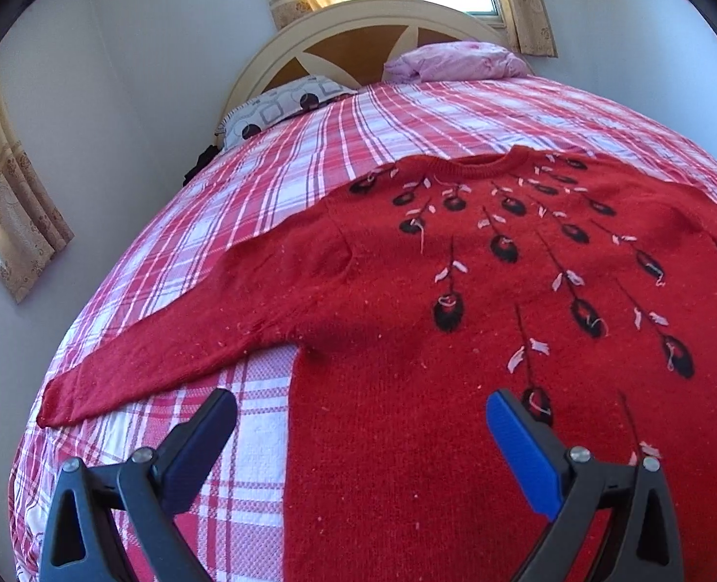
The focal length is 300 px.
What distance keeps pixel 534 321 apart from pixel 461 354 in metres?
0.05

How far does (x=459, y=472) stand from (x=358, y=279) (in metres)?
0.14

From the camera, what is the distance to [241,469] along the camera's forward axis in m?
0.14

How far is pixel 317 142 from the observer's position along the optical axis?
61.5cm

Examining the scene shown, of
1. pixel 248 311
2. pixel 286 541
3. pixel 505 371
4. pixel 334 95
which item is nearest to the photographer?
pixel 286 541

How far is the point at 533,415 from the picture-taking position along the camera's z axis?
113 mm

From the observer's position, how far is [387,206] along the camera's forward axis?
0.916ft

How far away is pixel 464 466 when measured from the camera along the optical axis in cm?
10.7

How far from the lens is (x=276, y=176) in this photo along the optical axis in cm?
47.6

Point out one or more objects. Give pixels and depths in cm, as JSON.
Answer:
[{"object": "red sweater", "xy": [417, 314], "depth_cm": 17.4}, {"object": "checked bed", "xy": [319, 135], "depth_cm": 65.6}]

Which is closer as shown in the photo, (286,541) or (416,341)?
(286,541)

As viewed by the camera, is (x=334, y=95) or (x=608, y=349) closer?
(x=608, y=349)

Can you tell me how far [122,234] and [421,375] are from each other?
170.4 cm

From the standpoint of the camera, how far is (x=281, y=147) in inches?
27.33

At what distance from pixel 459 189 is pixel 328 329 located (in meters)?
0.20

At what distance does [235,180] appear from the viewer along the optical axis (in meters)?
0.58

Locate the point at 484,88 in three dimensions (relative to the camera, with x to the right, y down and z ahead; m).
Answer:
(0.404, -0.664, 0.740)

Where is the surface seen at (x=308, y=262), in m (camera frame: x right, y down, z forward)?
(-0.041, -0.024, 0.243)
